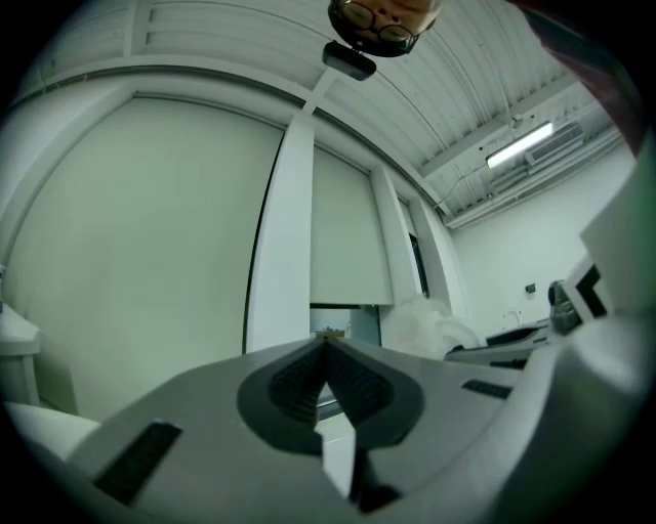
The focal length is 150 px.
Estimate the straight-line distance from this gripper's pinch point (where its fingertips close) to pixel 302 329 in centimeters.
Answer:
42.8

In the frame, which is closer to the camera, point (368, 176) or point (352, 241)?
point (352, 241)

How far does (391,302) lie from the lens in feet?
3.349

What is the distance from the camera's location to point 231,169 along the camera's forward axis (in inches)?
27.59

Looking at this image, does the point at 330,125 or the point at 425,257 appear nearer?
the point at 330,125

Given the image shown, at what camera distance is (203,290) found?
0.482m

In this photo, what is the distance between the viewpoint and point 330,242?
89.0 centimetres

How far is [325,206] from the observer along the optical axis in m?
0.979

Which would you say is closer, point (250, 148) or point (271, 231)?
point (271, 231)

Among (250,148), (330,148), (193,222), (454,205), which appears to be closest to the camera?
(193,222)

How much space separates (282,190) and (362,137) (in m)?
1.336

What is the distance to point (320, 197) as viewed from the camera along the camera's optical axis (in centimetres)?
98.6

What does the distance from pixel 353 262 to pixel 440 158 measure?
1.928 metres

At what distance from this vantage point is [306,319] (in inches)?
20.06

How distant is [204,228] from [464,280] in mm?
3457

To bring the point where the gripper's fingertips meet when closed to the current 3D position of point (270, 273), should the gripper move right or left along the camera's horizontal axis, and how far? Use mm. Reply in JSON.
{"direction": "left", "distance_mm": 204}

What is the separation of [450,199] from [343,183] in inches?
90.10

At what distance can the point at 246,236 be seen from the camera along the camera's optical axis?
655 millimetres

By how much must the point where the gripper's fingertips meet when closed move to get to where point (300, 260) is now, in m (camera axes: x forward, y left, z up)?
(0.473, 0.114, 0.056)

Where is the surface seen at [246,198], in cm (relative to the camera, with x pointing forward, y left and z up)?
(71.0, 42.3, 32.6)

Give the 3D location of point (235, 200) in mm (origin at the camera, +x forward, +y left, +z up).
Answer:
(671, 464, 305)

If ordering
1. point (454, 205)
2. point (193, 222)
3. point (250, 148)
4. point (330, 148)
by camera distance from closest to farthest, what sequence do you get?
point (193, 222) → point (250, 148) → point (330, 148) → point (454, 205)

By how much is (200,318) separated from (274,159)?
1.017m

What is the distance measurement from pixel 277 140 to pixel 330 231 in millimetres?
862

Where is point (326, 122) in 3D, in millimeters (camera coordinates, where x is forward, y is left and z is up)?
(1134, 20, 1280)

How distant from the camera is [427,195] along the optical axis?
2.108 metres

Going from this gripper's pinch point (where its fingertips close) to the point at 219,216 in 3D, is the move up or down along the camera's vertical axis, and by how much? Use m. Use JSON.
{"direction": "up", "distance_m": 0.258}
